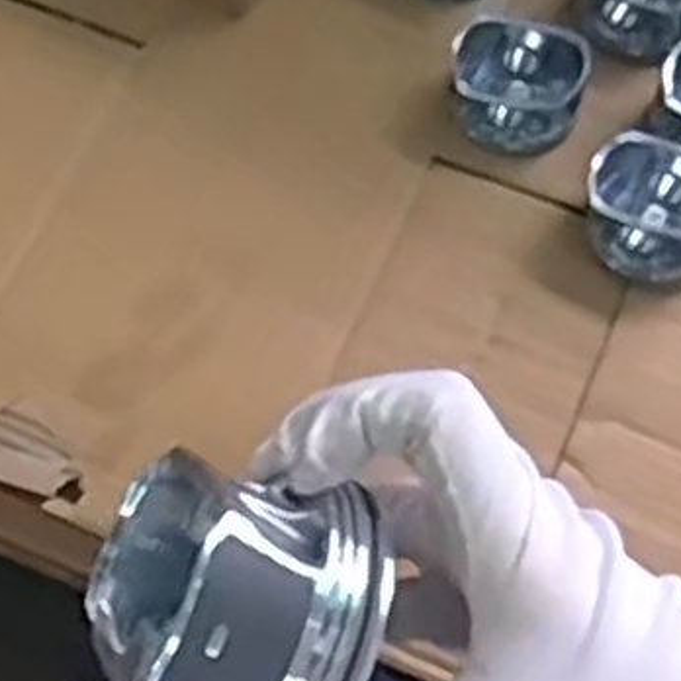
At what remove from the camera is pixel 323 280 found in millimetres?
794

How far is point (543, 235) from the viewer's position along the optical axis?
0.798m

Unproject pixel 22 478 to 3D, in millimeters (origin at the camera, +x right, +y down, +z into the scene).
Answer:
(-171, 74, 753)

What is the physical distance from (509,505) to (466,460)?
0.014 meters

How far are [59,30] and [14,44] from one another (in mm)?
28

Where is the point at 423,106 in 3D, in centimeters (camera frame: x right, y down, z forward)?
(4.8, -13.7, 82.7)

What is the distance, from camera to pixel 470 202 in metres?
0.810

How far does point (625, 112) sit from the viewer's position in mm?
835

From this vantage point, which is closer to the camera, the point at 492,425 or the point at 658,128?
the point at 492,425

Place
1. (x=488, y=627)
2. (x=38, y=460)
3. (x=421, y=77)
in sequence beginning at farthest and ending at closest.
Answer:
(x=421, y=77)
(x=38, y=460)
(x=488, y=627)

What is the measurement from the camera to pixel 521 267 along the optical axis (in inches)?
31.25

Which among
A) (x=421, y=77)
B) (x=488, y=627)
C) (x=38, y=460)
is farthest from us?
(x=421, y=77)

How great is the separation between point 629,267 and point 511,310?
6.7cm

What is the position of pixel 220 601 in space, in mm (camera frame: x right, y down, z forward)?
(-26, 57, 306)

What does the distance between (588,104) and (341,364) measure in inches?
8.65

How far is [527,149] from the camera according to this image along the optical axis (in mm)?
811

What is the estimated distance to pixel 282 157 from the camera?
0.806 metres

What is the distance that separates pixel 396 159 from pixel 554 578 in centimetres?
53.0

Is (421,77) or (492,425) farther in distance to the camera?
(421,77)

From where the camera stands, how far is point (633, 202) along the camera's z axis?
784 mm

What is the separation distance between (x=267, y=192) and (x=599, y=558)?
504 mm

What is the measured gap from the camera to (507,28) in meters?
0.801

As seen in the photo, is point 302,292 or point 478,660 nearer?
point 478,660
